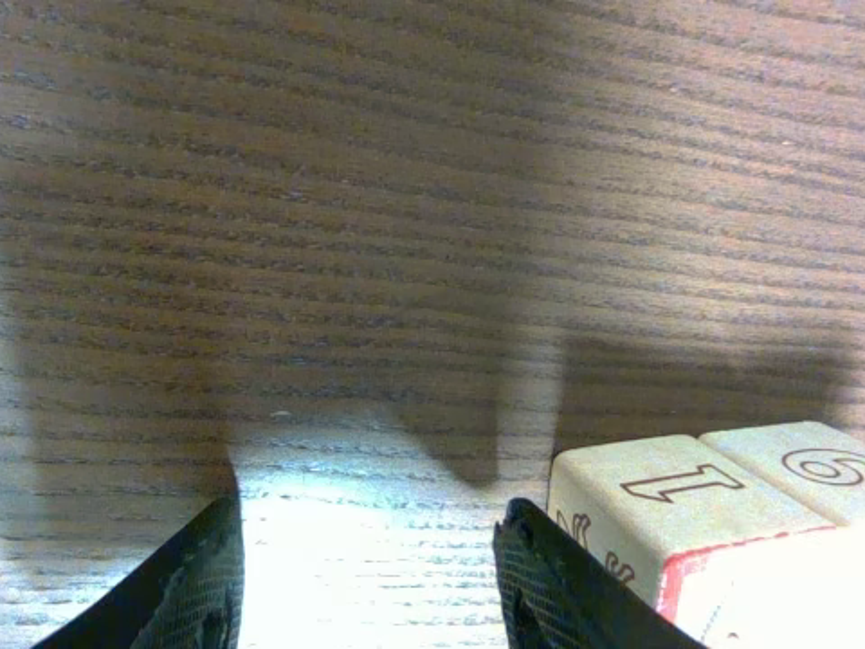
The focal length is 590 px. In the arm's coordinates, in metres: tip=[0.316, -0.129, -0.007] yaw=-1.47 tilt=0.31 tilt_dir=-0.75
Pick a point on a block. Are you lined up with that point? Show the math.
Block: at (674, 516)
Going straight down, the gripper lands at: (352, 515)
Error right in the image ≈ 0.044 m
Error up in the image ≈ 0.008 m
Image right, in the arm's axes = (cos(yaw), sin(yaw)) = (cos(-1.47), sin(-1.47)) = (0.101, -0.995)
Image up, in the arm's axes = (-sin(yaw), cos(yaw)) = (0.995, 0.101)
Move = error right * image right + error up * image up = 0.044 * (0.101, -0.995) + 0.008 * (0.995, 0.101) = (0.012, -0.043) m
New position = tip + move = (0.316, -0.129) + (0.012, -0.043) = (0.328, -0.172) m
Distance to move = sqrt(0.012^2 + (-0.043)^2) = 0.045 m
Lined up (within 0.02 m)? 0.045 >= 0.02, so no
